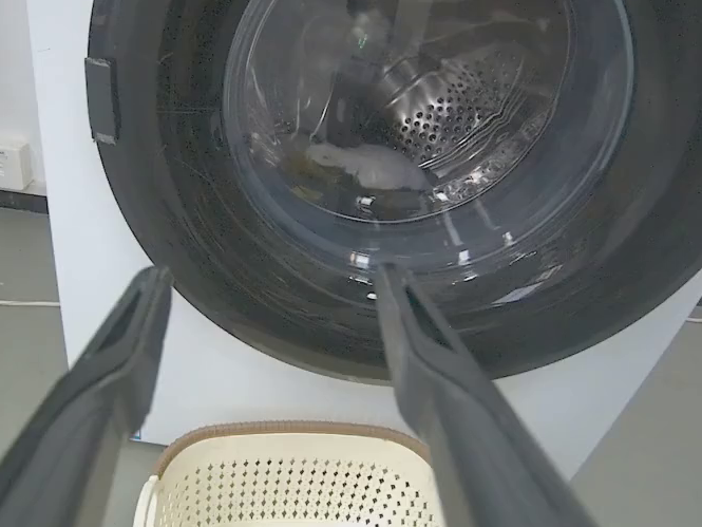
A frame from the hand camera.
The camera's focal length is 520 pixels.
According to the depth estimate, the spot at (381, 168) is forty-seven centimetres from the camera.
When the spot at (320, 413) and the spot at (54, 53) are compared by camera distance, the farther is the spot at (320, 413).
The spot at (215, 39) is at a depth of thirty-seven centimetres.
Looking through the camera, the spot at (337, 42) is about forty centimetres away.
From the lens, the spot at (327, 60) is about forty-one centimetres away.
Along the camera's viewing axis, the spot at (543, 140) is forty-five centimetres out.
